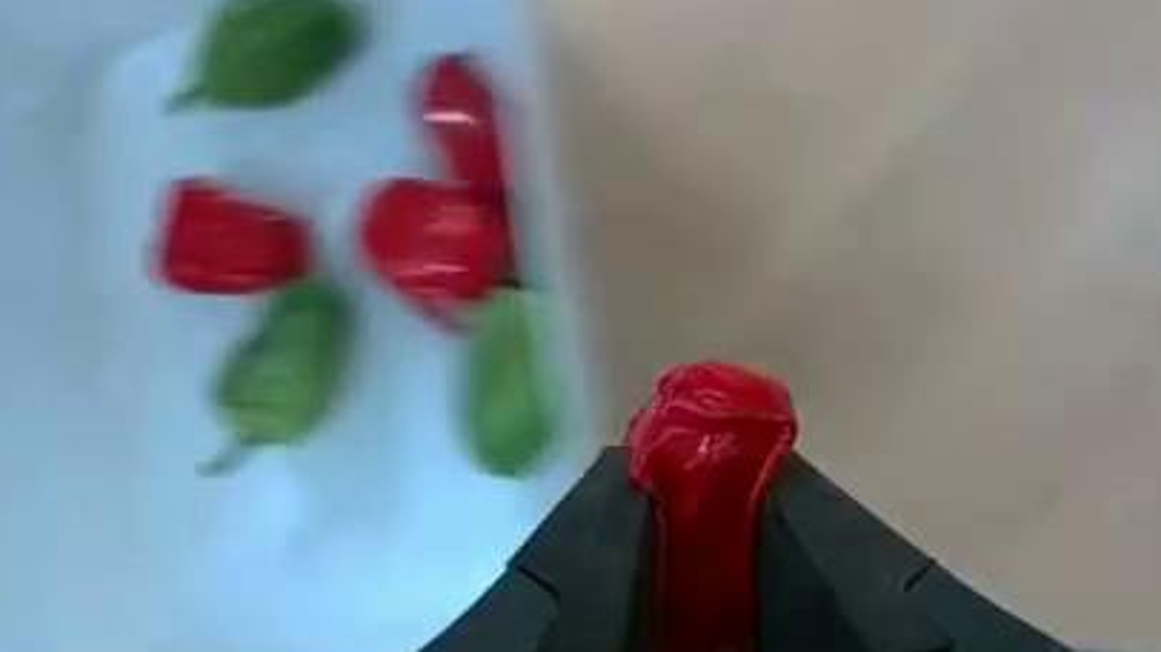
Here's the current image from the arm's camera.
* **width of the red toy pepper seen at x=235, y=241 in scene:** 2.2cm
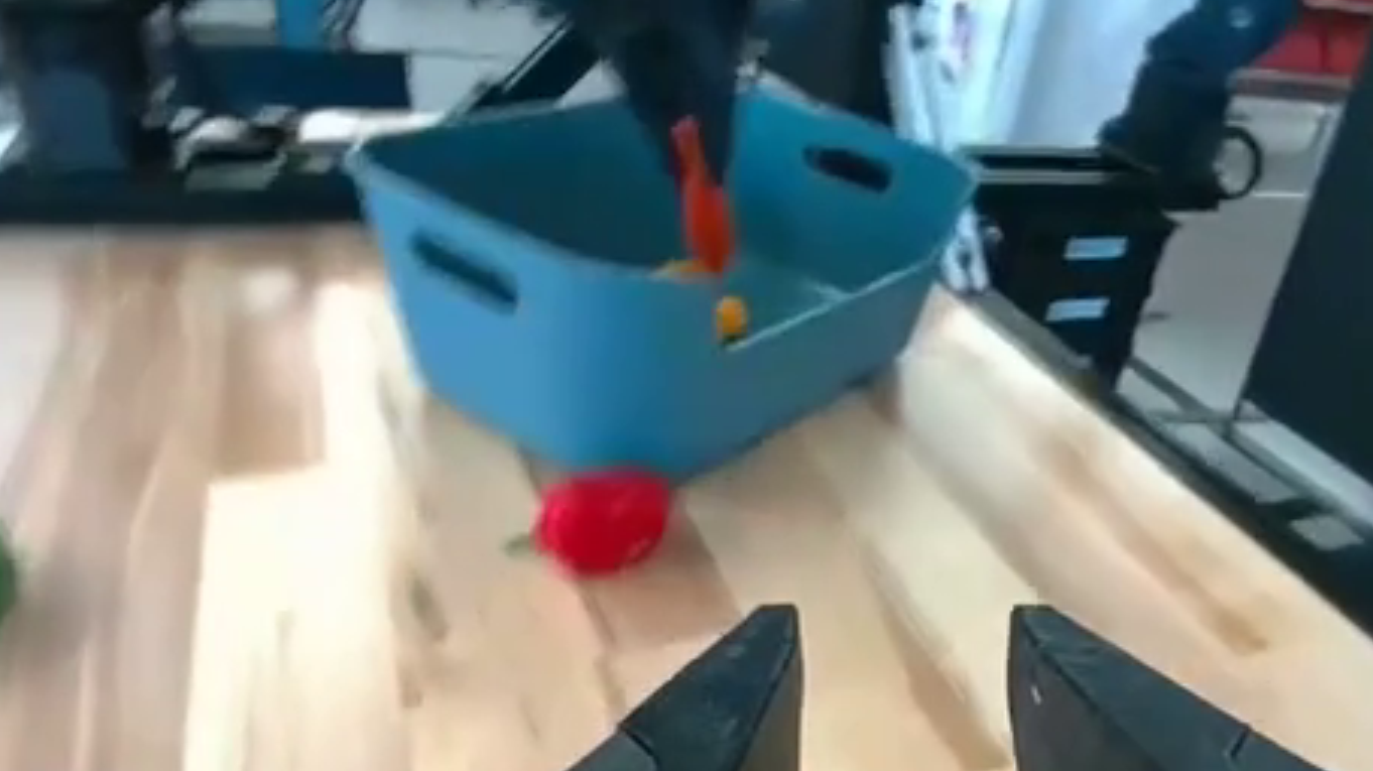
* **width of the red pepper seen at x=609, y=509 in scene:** 3.7cm
